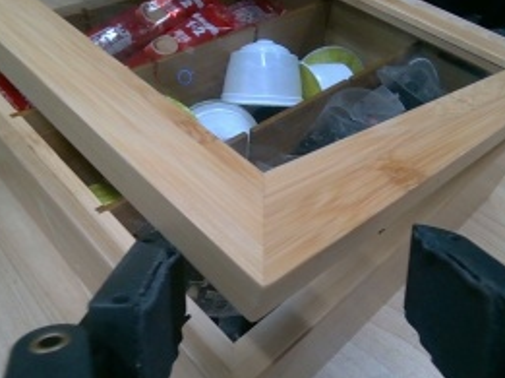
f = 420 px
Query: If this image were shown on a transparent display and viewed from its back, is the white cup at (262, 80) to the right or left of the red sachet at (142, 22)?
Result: left
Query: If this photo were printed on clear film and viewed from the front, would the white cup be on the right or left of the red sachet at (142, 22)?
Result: right
